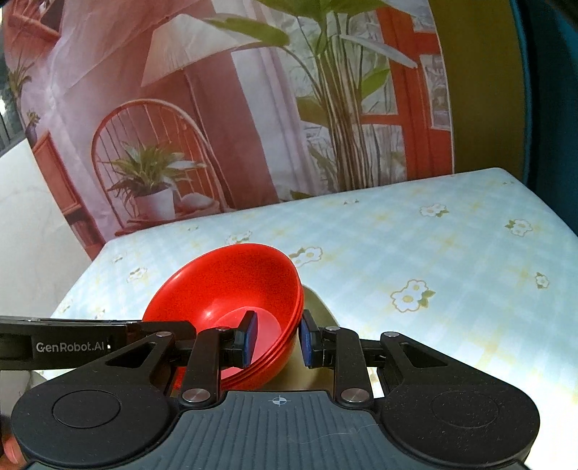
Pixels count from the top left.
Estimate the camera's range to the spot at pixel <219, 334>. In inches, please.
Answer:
3.7
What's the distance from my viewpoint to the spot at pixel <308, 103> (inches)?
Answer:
17.6
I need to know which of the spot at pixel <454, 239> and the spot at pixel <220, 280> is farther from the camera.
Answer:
spot at pixel <454, 239>
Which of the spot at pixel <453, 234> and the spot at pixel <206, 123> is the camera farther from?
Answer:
spot at pixel <206, 123>
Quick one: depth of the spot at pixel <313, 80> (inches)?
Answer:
16.3
